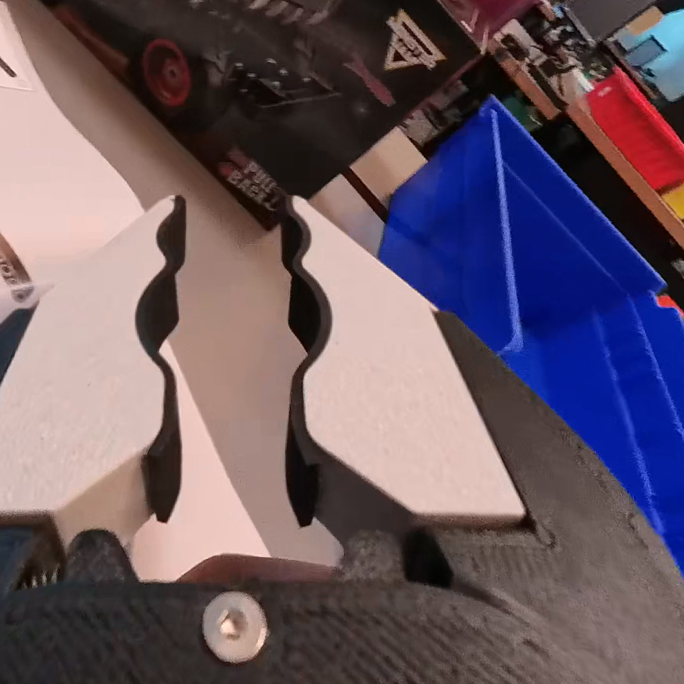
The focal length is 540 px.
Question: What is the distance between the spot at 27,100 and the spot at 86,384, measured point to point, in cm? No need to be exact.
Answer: 20cm

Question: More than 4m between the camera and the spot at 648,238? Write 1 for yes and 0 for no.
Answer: 0

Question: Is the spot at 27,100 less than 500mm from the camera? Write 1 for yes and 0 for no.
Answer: 1

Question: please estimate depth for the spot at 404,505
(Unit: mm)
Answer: 71mm

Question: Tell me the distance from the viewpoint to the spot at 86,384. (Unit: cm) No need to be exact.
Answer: 8cm

